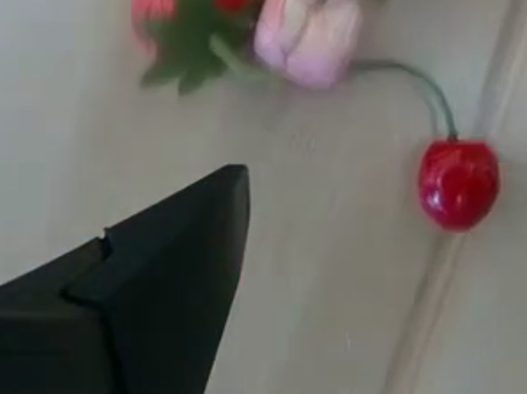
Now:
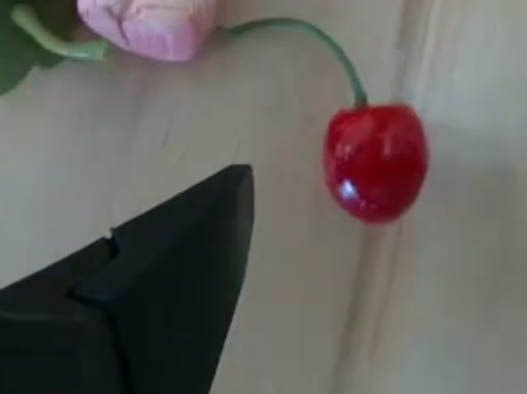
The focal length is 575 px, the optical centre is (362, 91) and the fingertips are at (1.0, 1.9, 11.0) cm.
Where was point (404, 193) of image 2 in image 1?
[477, 211]
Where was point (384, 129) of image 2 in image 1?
[468, 161]
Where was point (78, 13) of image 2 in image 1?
[257, 45]
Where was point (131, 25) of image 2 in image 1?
[294, 59]
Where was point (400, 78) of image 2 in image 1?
[481, 119]
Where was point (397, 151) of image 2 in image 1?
[476, 178]
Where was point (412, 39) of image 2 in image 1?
[494, 90]
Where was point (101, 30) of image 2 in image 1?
[271, 60]
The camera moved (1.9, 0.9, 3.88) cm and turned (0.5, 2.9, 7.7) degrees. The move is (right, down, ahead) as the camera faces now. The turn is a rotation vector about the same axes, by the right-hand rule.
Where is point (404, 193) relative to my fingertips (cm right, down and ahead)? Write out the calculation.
Same point in image 1: (477, 211)
Lens distortion: small
Without the rotation = (477, 211) rotated by (-0.5, -2.9, -7.7) degrees = (462, 201)
Disparity in x = 462 - 404 = 58 px
Pixels from centre = 462 - 362 = 100 px
Depth = (focal length · move right - pixels from centre · move ahead) / disparity = (575 · 1.9 - 100 · 3.88) / 58 = (1092.5 - 388) / 58 = 704.5 / 58 = 12.1 cm
Right of the camera = (x - centre x) · depth / focal length = (404 - 362) · 12.1 / 575 = 0.9 cm
Down from the camera = (y - centre y) · depth / focal length = (193 - 91) · 12.1 / 575 = 2.1 cm
From the fingertips = (right, down, depth) - fingertips = (0.9, 2.1, 12.1) - (1.0, 1.9, 11.0) = (-0.1, 0.2, 1.1) cm
Would closing now pinch that exact spot? maybe
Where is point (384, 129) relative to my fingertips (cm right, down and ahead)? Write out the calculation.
Same point in image 1: (468, 161)
Lens distortion: small
Without the rotation = (468, 161) rotated by (-0.5, -2.9, -7.7) degrees = (447, 153)
Disparity in x = 447 - 384 = 63 px
Pixels from centre = 447 - 362 = 85 px
Depth = (focal length · move right - pixels from centre · move ahead) / disparity = (575 · 1.9 - 85 · 3.88) / 63 = (1092.5 - 329.8) / 63 = 762.7 / 63 = 12.1 cm
Right of the camera = (x - centre x) · depth / focal length = (384 - 362) · 12.1 / 575 = 0.5 cm
Down from the camera = (y - centre y) · depth / focal length = (129 - 91) · 12.1 / 575 = 0.8 cm
From the fingertips = (right, down, depth) - fingertips = (0.5, 0.8, 12.1) - (1.0, 1.9, 11.0) = (-0.5, -1.1, 1.1) cm
Would closing now pinch that exact spot? maybe
